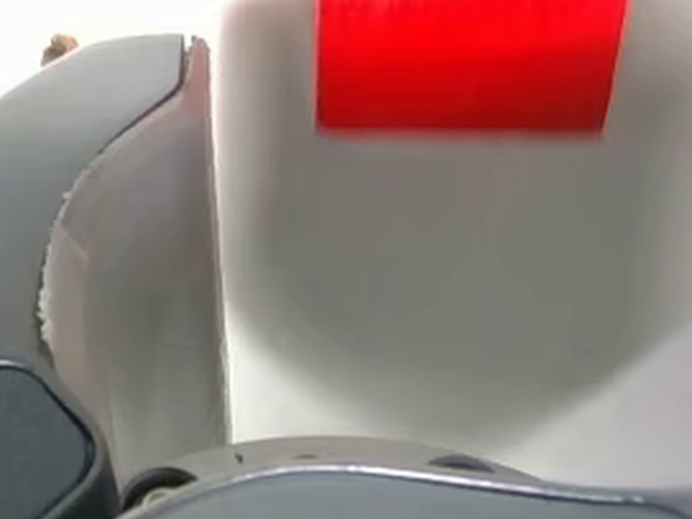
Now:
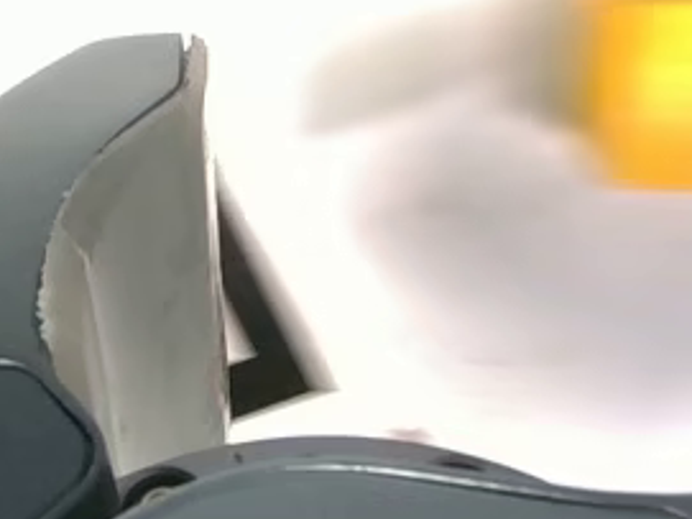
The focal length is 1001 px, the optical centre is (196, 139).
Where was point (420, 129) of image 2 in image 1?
out of view
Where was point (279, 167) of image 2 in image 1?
out of view
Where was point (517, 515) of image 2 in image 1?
on the gripper
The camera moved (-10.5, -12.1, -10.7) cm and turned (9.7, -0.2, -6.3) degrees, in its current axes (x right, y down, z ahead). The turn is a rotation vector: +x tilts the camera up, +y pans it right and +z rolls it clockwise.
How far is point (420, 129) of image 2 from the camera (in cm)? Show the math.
Match in image 1: out of view, so can't triangulate
Depth ~ 25.2 cm
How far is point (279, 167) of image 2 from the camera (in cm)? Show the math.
Match in image 1: out of view, so can't triangulate
Depth ~ 25.9 cm
